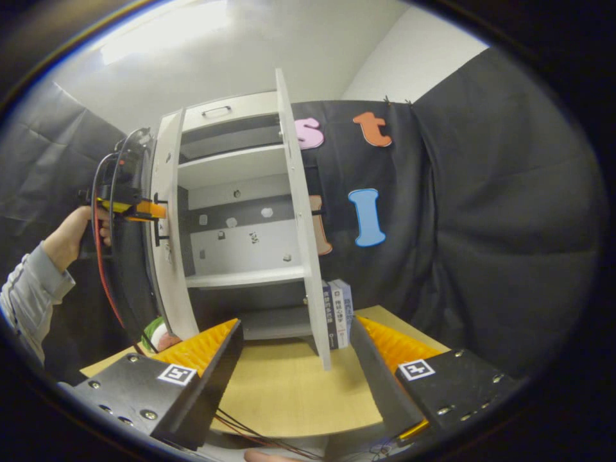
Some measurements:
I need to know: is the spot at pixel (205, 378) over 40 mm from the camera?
Yes.
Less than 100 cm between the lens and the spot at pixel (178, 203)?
Yes.
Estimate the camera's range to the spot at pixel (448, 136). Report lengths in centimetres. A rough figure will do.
About 75 cm.
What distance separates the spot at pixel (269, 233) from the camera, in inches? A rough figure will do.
About 33 in.
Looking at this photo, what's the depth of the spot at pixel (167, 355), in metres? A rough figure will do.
About 0.07 m.
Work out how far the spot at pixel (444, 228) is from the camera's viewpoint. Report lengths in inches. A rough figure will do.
About 34 in.
